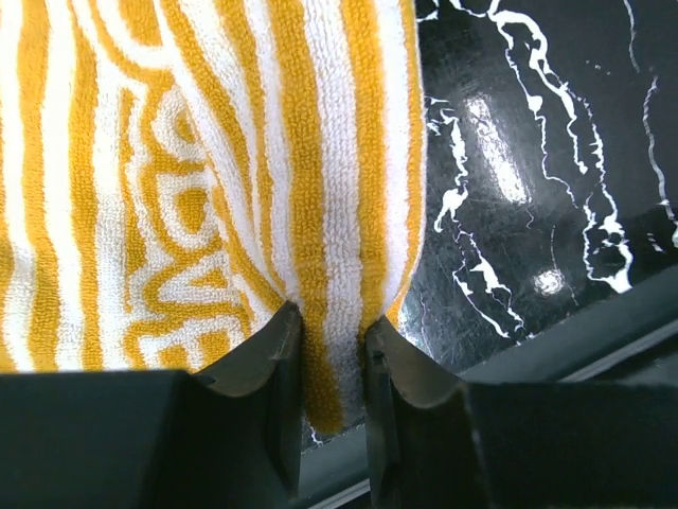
farther from viewpoint the surface at (192,105) vs the surface at (306,153): the surface at (192,105)
the surface at (652,105) rearward offset from the surface at (263,164): 74 mm
the surface at (145,85) depth from viewpoint: 150 mm
range offset the surface at (179,305) behind the surface at (320,368): 46 mm
true distance the surface at (179,305) to the surface at (263,164): 78 mm
